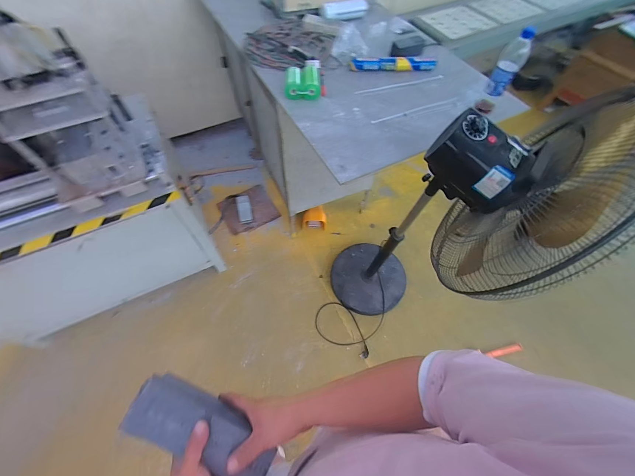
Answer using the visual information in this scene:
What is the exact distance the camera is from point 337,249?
177.0 centimetres

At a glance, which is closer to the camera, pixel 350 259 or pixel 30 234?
pixel 30 234

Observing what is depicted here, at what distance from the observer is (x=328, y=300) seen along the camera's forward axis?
1.556 metres

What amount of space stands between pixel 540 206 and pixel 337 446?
483mm

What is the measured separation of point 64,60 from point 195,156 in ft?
4.535

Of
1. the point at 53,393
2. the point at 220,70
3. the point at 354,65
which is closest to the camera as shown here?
the point at 354,65

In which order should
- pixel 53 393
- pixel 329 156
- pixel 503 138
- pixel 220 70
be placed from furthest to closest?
pixel 220 70, pixel 53 393, pixel 329 156, pixel 503 138

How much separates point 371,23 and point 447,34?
55.9 cm

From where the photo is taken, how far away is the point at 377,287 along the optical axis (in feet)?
5.163

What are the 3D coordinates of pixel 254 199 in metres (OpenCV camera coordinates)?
(-0.414, -0.251, 1.841)

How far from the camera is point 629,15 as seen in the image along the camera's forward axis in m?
1.681

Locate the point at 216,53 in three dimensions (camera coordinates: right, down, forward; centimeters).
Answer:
(-65.7, -119.8, 181.6)

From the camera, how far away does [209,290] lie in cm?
153.7

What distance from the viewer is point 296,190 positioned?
139.4 centimetres

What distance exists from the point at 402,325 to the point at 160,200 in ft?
4.188

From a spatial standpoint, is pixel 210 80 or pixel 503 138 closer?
pixel 503 138

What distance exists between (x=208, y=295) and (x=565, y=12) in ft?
9.576

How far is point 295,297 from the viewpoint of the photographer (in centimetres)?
155.1

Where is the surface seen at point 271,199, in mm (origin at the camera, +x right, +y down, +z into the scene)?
(-310, -255, 1872)

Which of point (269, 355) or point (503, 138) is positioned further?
point (269, 355)

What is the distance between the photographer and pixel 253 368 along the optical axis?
137.2cm

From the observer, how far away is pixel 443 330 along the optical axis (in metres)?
1.449

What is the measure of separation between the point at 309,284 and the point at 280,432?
117.6cm
